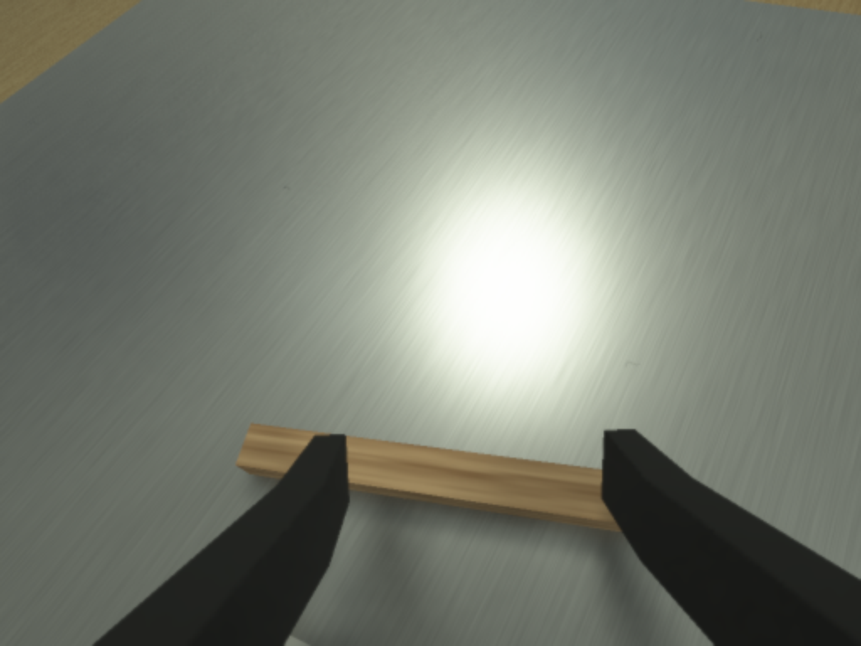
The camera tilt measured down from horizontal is 57 degrees.
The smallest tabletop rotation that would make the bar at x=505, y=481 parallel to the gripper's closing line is 11 degrees.
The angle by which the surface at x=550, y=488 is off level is 0 degrees.
